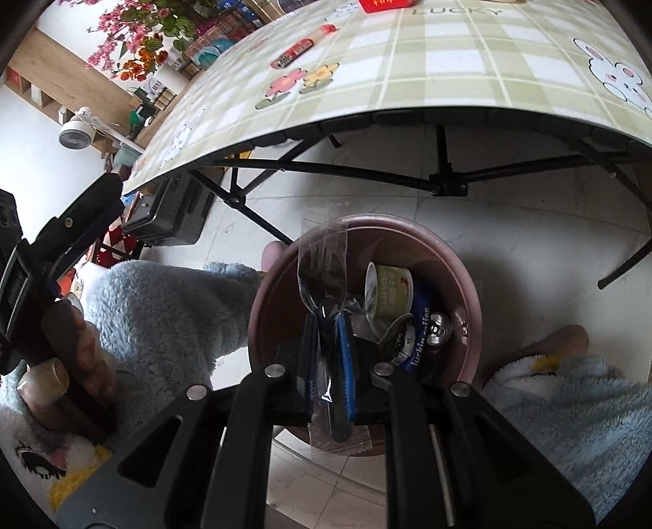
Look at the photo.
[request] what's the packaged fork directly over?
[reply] the round trash bin
[request] Quick one: depth of the black case at (171, 216) (metres)?
[reply] 0.949 m
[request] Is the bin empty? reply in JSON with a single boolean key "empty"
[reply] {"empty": false}
[request] How far does the spot at pixel (191, 366) lie from the point of view of this shot (metres)?
[reply] 0.261 m
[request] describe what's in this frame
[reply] A black gripper holds a clear plastic packet with a fork in it above a round bin of trash, with a person in fuzzy blue-grey clothes sitting beside a table with a checked cloth.
